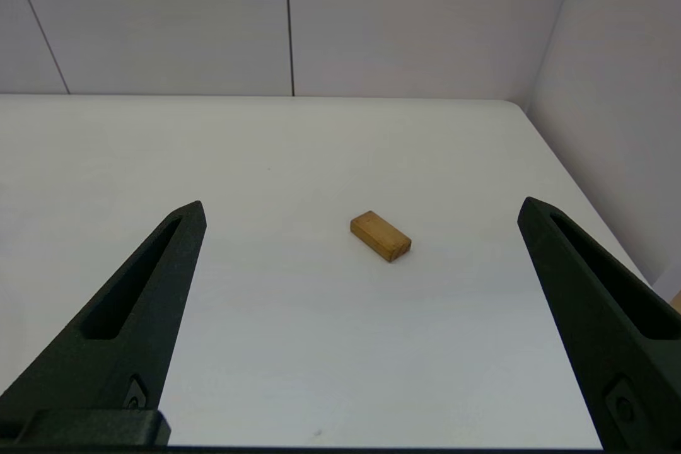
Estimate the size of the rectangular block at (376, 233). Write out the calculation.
Actual span ≈ 6.1 cm
Edge pixels: (356, 217), (404, 254)
Span in pixels = √((404 − 356)² + (254 − 217)²) = 61 px
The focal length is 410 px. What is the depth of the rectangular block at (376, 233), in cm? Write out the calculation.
Depth = focal length × actual span / span in pixels = 410 × 6.1 / 61 = 41.0 cm
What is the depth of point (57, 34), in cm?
61.7
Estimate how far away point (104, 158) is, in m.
0.54
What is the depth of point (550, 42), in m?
0.59
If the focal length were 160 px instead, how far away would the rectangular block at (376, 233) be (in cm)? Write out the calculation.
Depth = focal length × actual span / span in pixels = 160 × 6.1 / 61 = 16.0 cm
